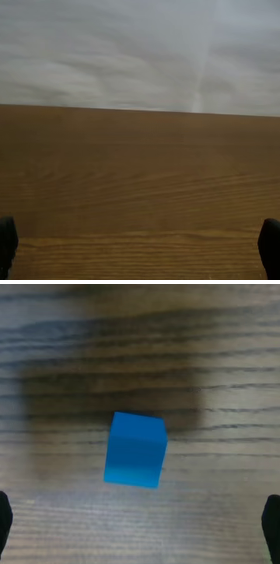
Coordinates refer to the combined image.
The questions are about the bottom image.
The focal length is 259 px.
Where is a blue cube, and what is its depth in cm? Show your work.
Position in the image: (136, 450)
Endpoints: (107, 446), (165, 454)
Apparent size = √((165 − 107)² + (454 − 446)²) = 59 px
True size ≈ 2.5 cm
Depth = focal length × true size / apparent size = 259 × 2.5 / 59 = 11.0 cm
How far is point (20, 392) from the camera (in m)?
0.13
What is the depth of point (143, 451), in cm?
11.1
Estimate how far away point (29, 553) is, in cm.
17.2
